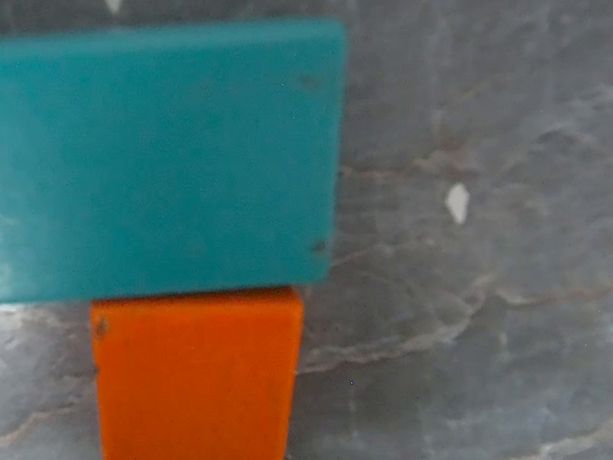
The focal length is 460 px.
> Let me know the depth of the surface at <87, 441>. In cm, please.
8.1 cm.
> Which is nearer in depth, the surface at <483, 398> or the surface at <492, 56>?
The surface at <492, 56>.
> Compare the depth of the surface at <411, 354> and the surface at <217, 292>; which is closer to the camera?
The surface at <217, 292>.
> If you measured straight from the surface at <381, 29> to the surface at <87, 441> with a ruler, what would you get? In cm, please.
8.2 cm.
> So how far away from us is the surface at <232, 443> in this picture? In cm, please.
7.1 cm.
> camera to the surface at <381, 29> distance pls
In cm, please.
6.6 cm.
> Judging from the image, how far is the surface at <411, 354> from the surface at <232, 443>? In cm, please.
3.7 cm.
